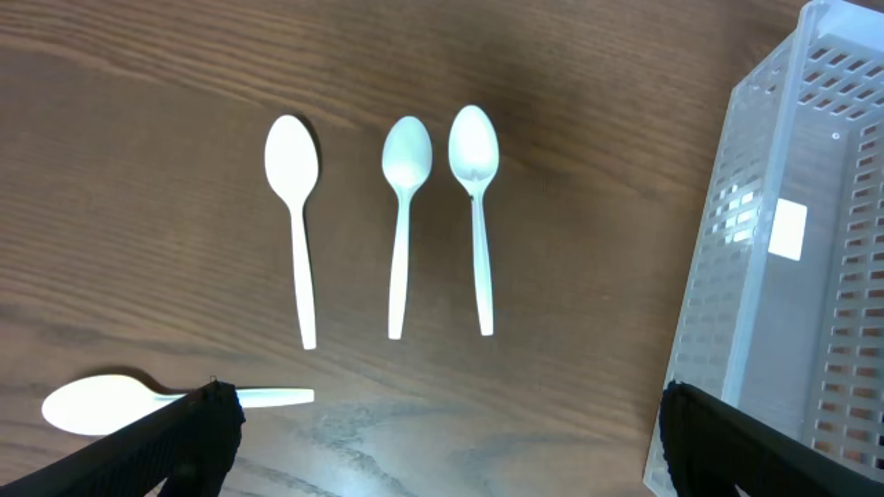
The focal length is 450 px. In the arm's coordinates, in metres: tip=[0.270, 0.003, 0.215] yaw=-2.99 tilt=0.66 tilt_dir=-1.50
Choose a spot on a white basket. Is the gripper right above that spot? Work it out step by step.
White basket: pixel (778, 347)
Going straight down, the gripper lands at: (424, 359)
Error right in the image ≈ 0.261 m
Error up in the image ≈ 0.010 m
Image right, in the arm's axes = (cos(yaw), sin(yaw)) = (cos(-2.99), sin(-2.99)) = (-0.989, -0.151)
Image up, in the arm's axes = (-sin(yaw), cos(yaw)) = (0.151, -0.989)
Move = error right × image right + error up × image up = 0.261 × (-0.989, -0.151) + 0.010 × (0.151, -0.989) = (-0.257, -0.049) m
New position = tip + move = (0.270, 0.003) + (-0.257, -0.049) = (0.013, -0.046) m
Distance to move = √((-0.257)² + (-0.049)²) = 0.262 m
Lined up (within 0.02 m)? 0.262 ≥ 0.02, so no
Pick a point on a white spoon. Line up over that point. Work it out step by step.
White spoon: pixel (290, 149)
Going straight down, the gripper lands at: (424, 359)
Error right in the image ≈ -0.101 m
Error up in the image ≈ 0.150 m
Image right, in the arm's axes = (cos(yaw), sin(yaw)) = (cos(-2.99), sin(-2.99)) = (-0.989, -0.151)
Image up, in the arm's axes = (-sin(yaw), cos(yaw)) = (0.151, -0.989)
Move = error right × image right + error up × image up = -0.101 × (-0.989, -0.151) + 0.150 × (0.151, -0.989) = (0.123, -0.133) m
New position = tip + move = (0.270, 0.003) + (0.123, -0.133) = (0.393, -0.130) m
Distance to move = √(0.123² + (-0.133)²) = 0.181 m
Lined up already (within 0.02 m)? 0.181 ≥ 0.02, so no
